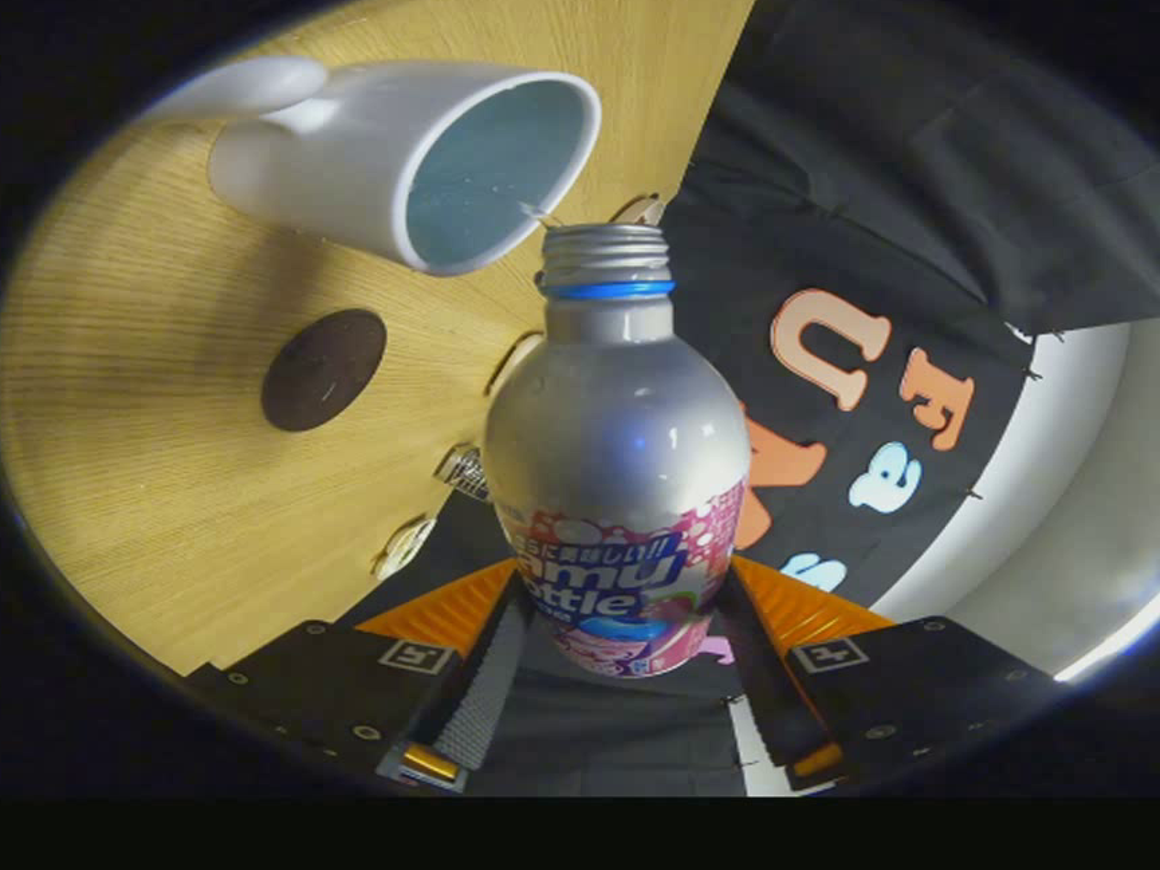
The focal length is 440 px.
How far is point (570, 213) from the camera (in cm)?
41.7
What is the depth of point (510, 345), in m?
0.55
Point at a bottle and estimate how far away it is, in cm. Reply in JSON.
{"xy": [617, 443], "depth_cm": 8.7}
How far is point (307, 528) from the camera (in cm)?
29.2
